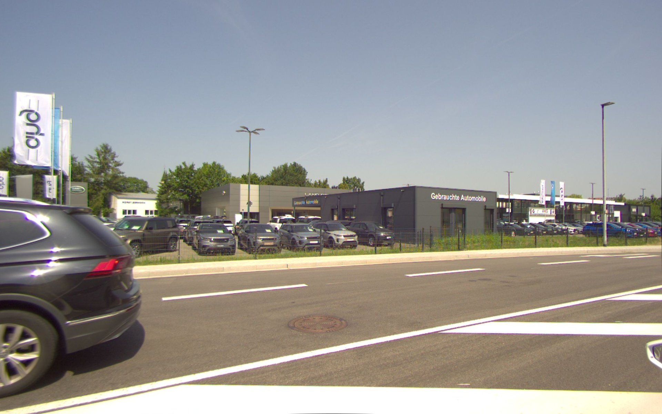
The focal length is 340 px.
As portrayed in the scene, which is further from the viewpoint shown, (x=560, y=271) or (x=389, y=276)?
(x=560, y=271)

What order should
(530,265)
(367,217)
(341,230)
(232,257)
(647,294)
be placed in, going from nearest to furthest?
(232,257) < (647,294) < (530,265) < (341,230) < (367,217)

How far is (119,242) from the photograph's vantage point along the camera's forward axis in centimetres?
331

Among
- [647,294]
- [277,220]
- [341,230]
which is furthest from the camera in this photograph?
[277,220]

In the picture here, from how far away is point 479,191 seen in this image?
2869 cm

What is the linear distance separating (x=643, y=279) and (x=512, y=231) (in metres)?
27.5

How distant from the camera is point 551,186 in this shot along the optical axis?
2139 inches

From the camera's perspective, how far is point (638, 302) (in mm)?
5942

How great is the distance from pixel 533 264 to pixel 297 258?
777cm

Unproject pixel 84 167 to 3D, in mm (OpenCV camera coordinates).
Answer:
(-54339, -8842, 74089)

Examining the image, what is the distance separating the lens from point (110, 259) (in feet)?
10.6

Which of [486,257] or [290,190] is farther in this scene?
[290,190]

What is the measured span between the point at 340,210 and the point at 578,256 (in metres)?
21.8

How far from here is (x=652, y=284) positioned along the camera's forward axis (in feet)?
24.6

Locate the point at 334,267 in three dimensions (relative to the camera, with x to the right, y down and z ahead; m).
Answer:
(0.04, 1.68, 10.17)

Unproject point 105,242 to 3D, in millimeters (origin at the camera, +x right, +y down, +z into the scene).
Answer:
(-2256, 316, 3361)

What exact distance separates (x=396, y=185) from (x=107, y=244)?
952 inches

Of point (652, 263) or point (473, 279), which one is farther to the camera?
point (652, 263)

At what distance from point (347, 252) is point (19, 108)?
59.4ft

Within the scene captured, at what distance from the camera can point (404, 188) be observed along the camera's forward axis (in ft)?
83.9

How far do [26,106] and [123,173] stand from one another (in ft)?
230

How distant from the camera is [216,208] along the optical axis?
188 feet

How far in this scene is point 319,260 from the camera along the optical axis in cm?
1159
